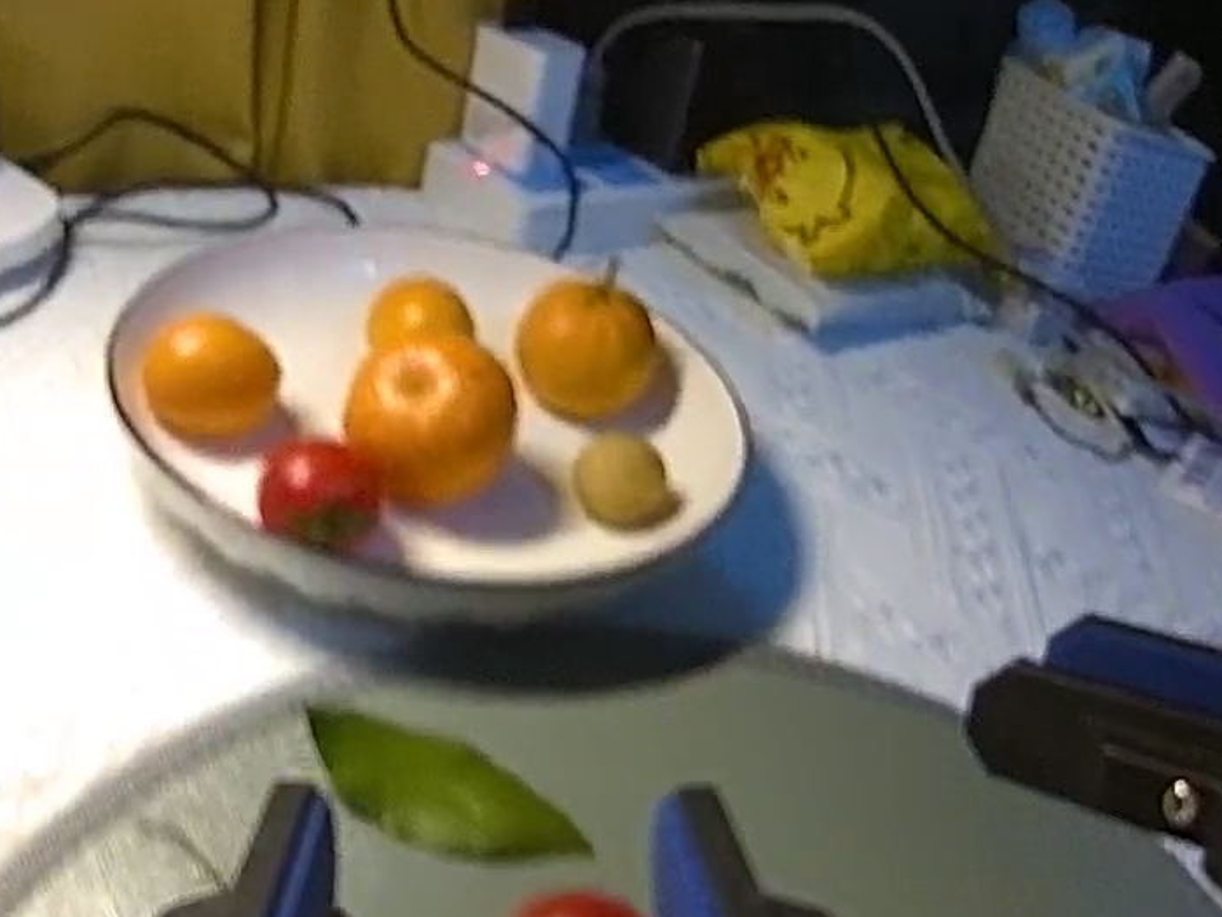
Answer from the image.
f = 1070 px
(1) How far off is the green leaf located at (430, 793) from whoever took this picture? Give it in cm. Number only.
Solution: 21.0
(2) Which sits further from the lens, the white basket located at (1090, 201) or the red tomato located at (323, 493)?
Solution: white basket
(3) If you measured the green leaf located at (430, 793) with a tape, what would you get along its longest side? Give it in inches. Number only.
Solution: 2.2
